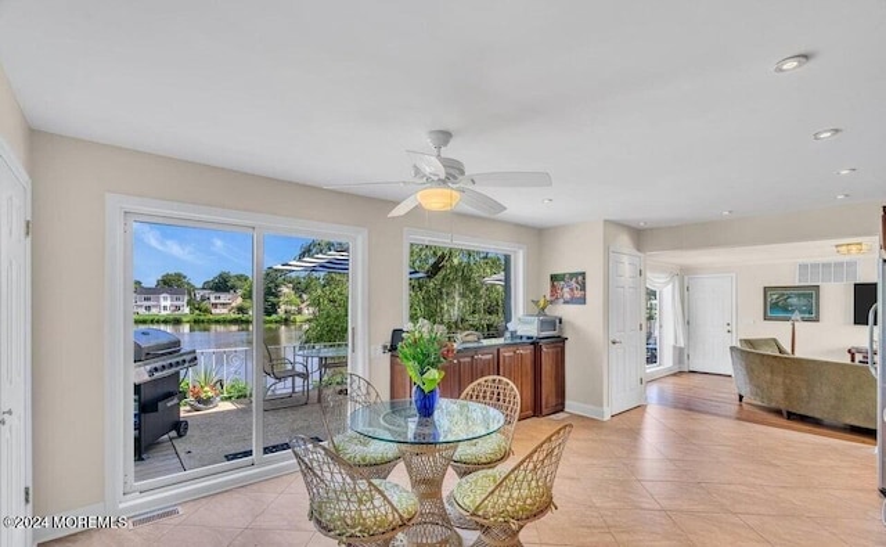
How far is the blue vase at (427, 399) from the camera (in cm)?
265.0
